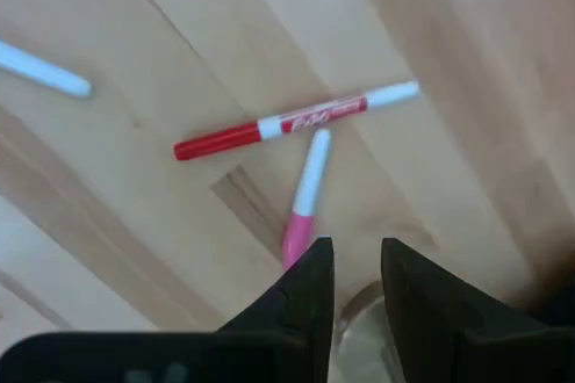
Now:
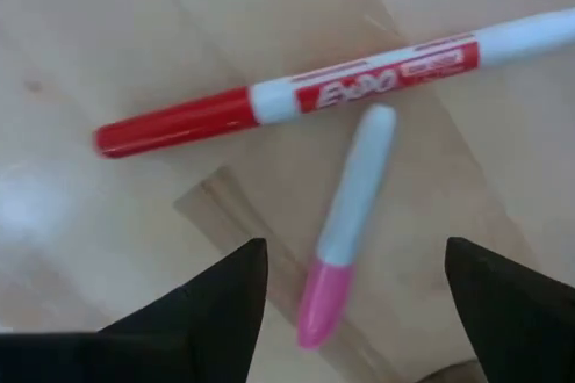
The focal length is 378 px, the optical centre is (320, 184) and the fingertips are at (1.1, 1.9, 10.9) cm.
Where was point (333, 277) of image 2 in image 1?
[302, 223]
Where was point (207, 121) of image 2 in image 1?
[235, 139]
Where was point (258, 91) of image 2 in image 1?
[262, 123]
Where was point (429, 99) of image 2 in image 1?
[347, 126]
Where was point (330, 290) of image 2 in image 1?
[301, 230]
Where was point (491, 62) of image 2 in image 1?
[372, 108]
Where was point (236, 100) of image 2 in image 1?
[251, 128]
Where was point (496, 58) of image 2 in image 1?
[374, 106]
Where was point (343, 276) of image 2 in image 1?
[308, 222]
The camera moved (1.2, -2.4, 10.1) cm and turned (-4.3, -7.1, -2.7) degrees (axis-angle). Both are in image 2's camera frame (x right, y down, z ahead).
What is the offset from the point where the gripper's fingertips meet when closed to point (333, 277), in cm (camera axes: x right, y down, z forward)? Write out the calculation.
In image 1: (302, 223)
Lens distortion: small
Without the rotation = (302, 223) rotated by (4.3, 7.1, 2.7) degrees = (348, 195)
Parallax in y = 195 − 277 = -82 px
Pixels from centre = 195 − 184 = 11 px
Depth = (focal length × move down − pixels from centre × move ahead) ÷ parallax = (378 × (-2.4) − 11 × 10.1) ÷ (-82) = (-907.2 − 111.1) ÷ (-82) = -1018.3 ÷ (-82) = 12.4 cm
Right of the camera = (x − centre x) × depth ÷ focal length = (333 − 320) × 12.4 ÷ 378 = 0.4 cm
Down from the camera = (y − centre y) × depth ÷ focal length = (277 − 184) × 12.4 ÷ 378 = 3.1 cm
From the fingertips = (right, down, depth) − fingertips = (0.4, 3.1, 12.4) − (1.1, 1.9, 10.9) = (-0.7, 1.2, 1.5) cm
Between the fingers? maybe
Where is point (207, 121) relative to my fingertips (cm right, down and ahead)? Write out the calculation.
In image 1: (235, 139)
Lens distortion: small
Without the rotation = (235, 139) rotated by (4.3, 7.1, 2.7) degrees = (285, 108)
Parallax in x = 285 − 207 = 78 px
Pixels from centre = 285 − 320 = -35 px
Depth = (focal length × move right − pixels from centre × move ahead) ÷ parallax = (378 × 1.2 − (-35) × 10.1) ÷ 78 = (453.6 − (-353.5)) ÷ 78 = 807.1 ÷ 78 = 10.3 cm
Right of the camera = (x − centre x) × depth ÷ focal length = (207 − 320) × 10.3 ÷ 378 = -3.1 cm
Down from the camera = (y − centre y) × depth ÷ focal length = (121 − 184) × 10.3 ÷ 378 = -1.7 cm
From the fingertips = (right, down, depth) − fingertips = (-3.1, -1.7, 10.3) − (1.1, 1.9, 10.9) = (-4.2, -3.6, -0.6) cm
Between the fingers? no
